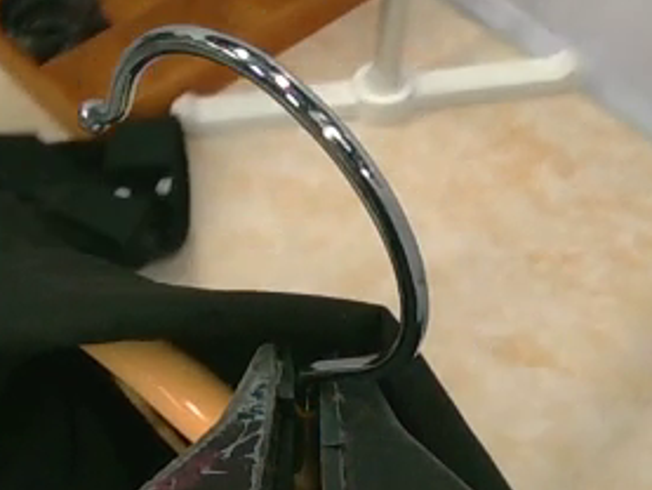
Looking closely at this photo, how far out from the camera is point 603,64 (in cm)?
86.7

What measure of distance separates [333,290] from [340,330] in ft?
1.932

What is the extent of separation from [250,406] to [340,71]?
784 millimetres

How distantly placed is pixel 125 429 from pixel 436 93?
69.4cm

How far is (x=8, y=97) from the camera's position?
0.846 m

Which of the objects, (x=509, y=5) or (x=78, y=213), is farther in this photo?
(x=509, y=5)

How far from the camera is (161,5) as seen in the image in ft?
2.811

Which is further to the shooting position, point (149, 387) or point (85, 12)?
point (85, 12)

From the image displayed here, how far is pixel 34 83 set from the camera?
82.1 centimetres

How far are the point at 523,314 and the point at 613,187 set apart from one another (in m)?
0.160

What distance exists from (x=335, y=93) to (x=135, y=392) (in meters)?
0.694

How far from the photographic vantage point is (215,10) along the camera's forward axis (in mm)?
881

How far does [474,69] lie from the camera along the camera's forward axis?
847 mm

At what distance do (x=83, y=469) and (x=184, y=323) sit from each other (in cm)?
4.8

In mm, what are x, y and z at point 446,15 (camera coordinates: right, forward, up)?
(122, 927, 232)

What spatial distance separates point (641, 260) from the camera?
2.449 feet

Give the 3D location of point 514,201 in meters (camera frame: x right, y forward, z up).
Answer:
(0.160, 0.782, 0.037)

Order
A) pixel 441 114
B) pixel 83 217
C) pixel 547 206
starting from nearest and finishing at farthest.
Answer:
pixel 83 217 → pixel 547 206 → pixel 441 114

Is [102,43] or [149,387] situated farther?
[102,43]

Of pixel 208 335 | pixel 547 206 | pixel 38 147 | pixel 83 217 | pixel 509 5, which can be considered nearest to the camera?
pixel 208 335

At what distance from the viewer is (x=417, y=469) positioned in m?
0.090

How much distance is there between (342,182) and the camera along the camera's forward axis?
2.596ft

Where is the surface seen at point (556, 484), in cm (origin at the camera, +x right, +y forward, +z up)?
(15.8, 63.3, -16.4)
